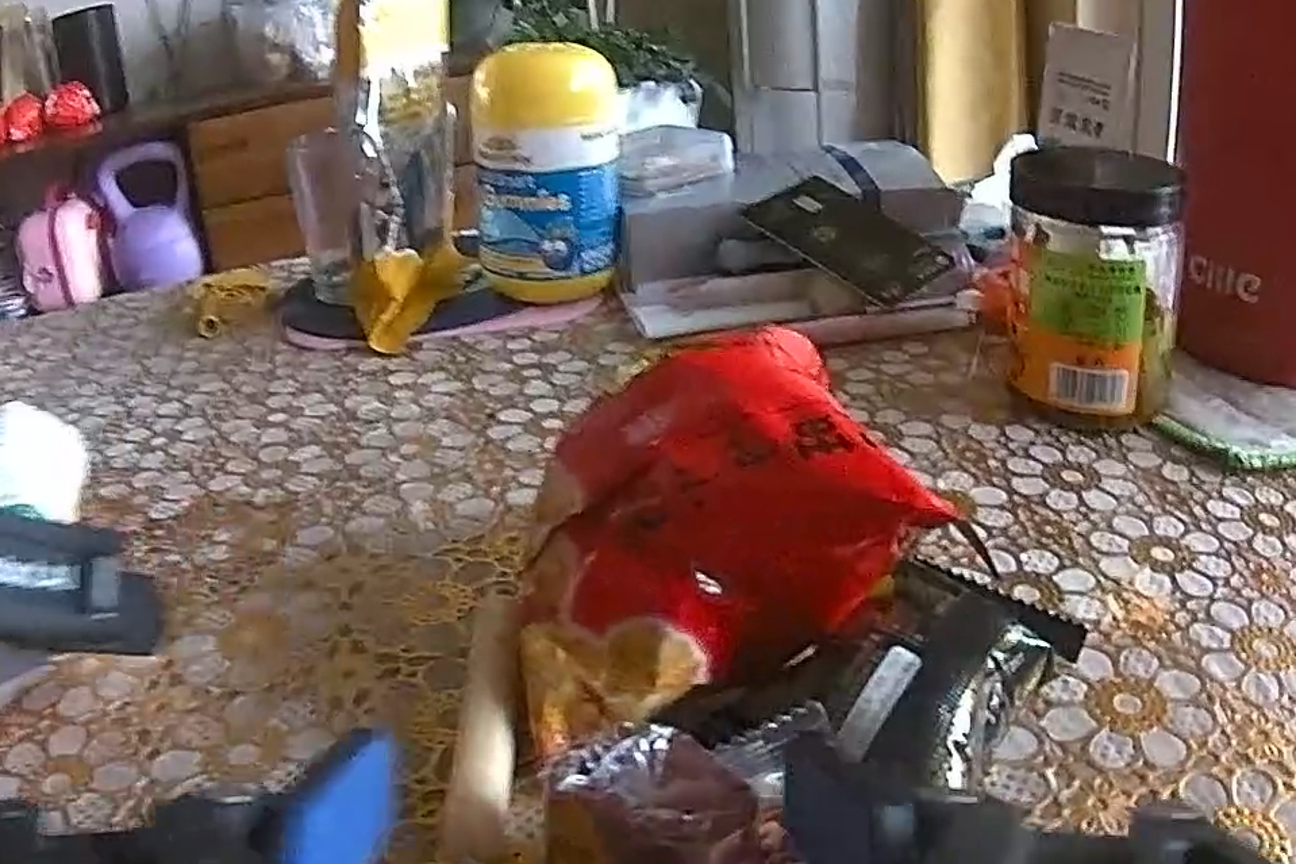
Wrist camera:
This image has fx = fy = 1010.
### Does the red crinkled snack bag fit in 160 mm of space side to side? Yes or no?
Yes.

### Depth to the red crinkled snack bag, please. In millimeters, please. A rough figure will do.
185 mm.

